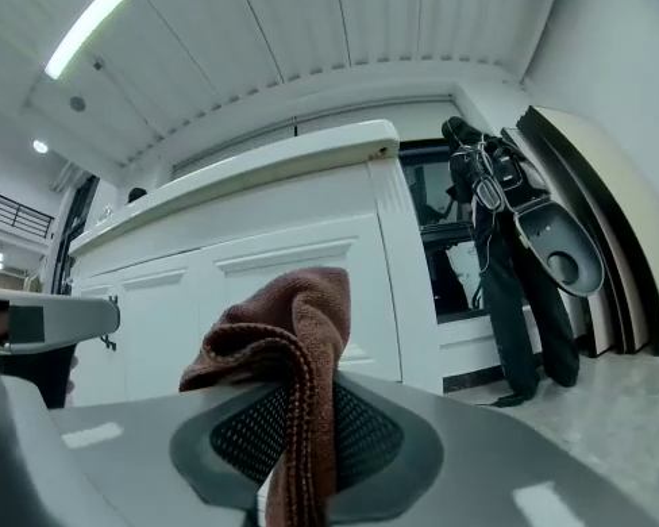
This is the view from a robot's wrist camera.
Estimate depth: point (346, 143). Somewhere near 27.3 centimeters.
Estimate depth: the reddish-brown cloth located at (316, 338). Somewhere near 9.3 centimeters.
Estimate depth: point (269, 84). Somewhere near 173.3 centimeters.
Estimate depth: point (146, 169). Somewhere near 206.7 centimeters.
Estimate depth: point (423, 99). Somewhere near 166.7 centimeters.
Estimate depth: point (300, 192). Somewhere near 30.9 centimeters.
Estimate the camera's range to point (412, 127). About 165.3 centimeters.
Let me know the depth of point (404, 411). About 6.1 centimeters from the camera.
